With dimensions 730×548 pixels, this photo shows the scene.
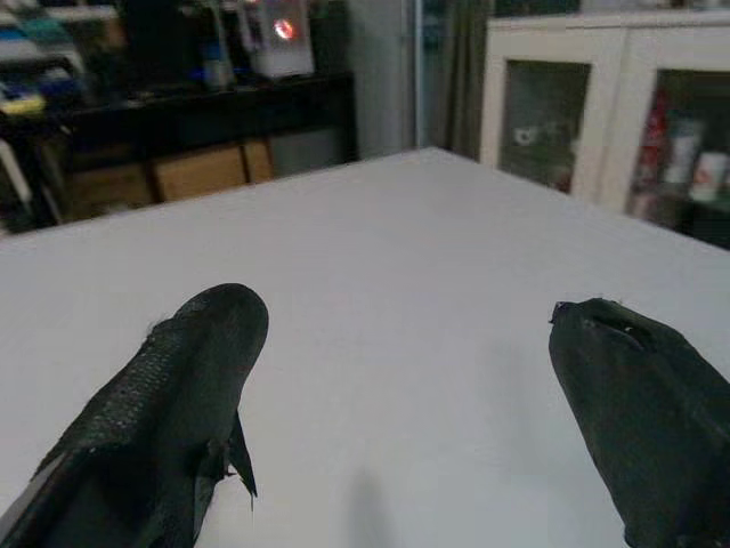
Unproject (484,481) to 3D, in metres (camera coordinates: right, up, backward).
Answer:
(0.056, -0.099, -0.224)

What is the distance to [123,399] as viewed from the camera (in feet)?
0.206

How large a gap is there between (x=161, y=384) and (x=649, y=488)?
7.4cm

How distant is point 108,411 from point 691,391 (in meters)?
0.081

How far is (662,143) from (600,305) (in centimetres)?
94.6

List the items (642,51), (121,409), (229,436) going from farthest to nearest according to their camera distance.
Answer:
(642,51)
(229,436)
(121,409)

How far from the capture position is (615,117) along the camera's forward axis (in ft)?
2.835

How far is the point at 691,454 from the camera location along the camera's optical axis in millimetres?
64

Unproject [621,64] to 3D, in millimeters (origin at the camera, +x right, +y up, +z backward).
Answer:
(453, 378, -828)

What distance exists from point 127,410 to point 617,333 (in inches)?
3.06

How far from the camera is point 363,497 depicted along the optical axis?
221mm

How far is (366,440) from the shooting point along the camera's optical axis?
9.75 inches

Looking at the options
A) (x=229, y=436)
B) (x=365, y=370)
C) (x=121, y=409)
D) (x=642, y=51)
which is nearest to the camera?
(x=121, y=409)

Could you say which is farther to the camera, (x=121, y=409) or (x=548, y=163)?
(x=548, y=163)

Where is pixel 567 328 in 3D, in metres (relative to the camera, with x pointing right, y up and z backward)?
(0.041, -0.011, -0.096)

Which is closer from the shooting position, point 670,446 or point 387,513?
point 670,446

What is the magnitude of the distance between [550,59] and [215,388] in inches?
40.74

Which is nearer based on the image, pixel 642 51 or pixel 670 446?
pixel 670 446

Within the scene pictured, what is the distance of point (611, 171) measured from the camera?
2.952ft

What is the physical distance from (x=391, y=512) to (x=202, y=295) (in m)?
0.170

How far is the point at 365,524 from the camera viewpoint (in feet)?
0.686

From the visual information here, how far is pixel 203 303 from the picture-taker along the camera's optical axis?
8.3 cm

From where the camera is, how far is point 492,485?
0.221 meters
